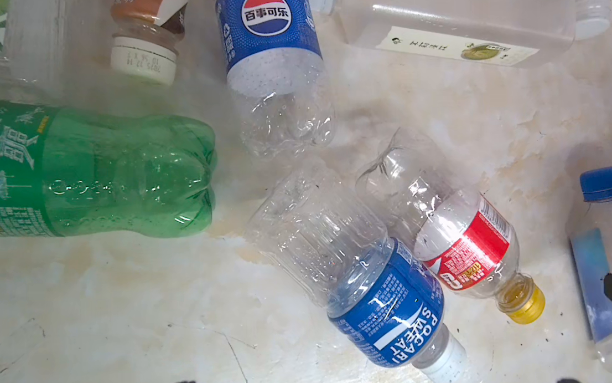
Input: Which is farther from the spot the photo was taken from, the surface at (405, 181) or the green bottle @ (65, 170)?
Output: the surface at (405, 181)
Input: Where along the depth axis is the blue-labelled Pocari bottle @ (381, 302), counting from the camera?
Output: approx. 20.3 centimeters
Input: Of the two, the surface at (227, 248) and the red-labelled bottle @ (464, 251), which is closest to the camera?
Output: the red-labelled bottle @ (464, 251)
Input: Which is closest to the camera between the Pepsi bottle @ (268, 20) and the surface at (183, 47)?
Output: the Pepsi bottle @ (268, 20)
Input: In this picture, how far from the camera is the surface at (587, 337)?
Output: approx. 29.6 centimeters
Input: Which one is less deep in the scene, the surface at (84, 50) or the surface at (33, 130)?
Output: the surface at (33, 130)
Input: Say the depth of the surface at (387, 332).
Output: approx. 20.5 centimeters
